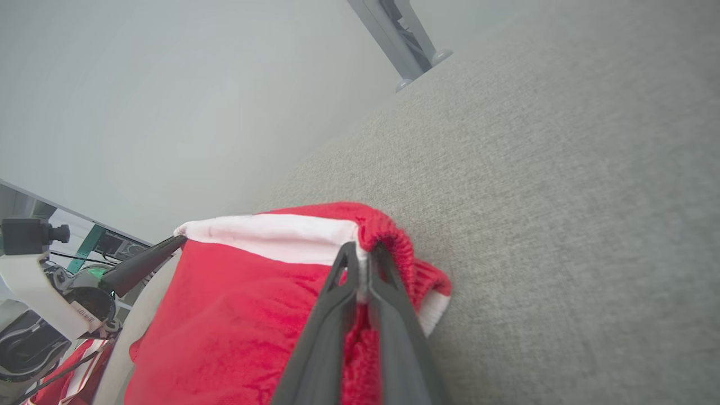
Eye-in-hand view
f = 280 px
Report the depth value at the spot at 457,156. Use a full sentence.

The spot at 457,156 lies at roughly 0.165 metres from the camera.

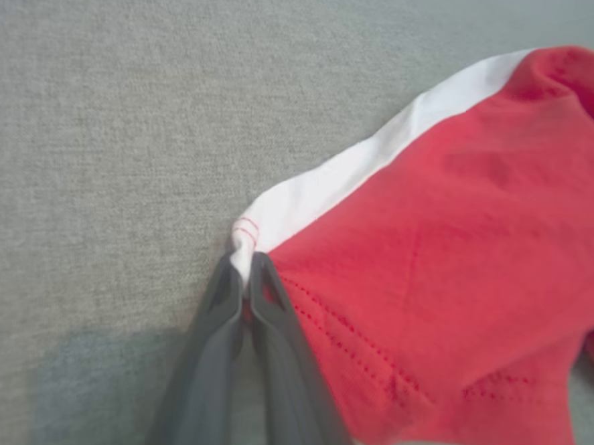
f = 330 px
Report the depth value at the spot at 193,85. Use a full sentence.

The spot at 193,85 lies at roughly 0.123 metres from the camera.

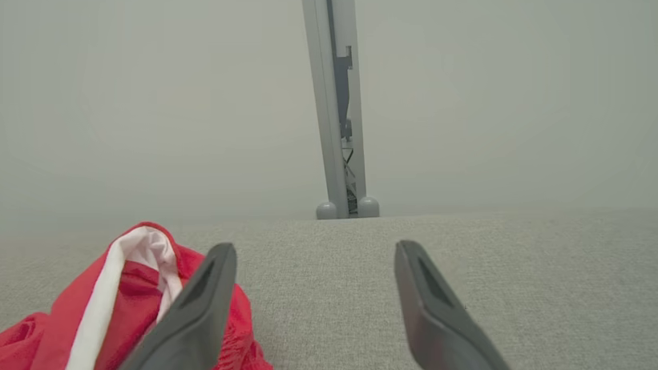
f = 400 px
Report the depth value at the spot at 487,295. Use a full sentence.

The spot at 487,295 lies at roughly 0.292 metres from the camera.

